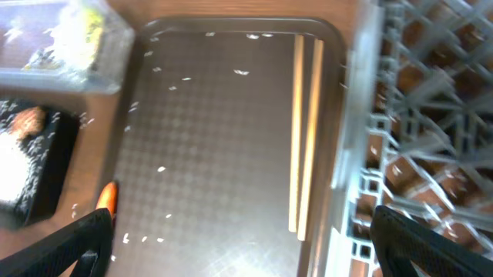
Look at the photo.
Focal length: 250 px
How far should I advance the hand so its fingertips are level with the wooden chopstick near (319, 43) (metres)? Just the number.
0.257
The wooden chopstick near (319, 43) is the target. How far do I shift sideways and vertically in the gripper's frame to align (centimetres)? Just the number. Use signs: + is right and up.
[9.1, 4.9]
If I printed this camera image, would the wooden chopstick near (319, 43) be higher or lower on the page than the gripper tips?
higher
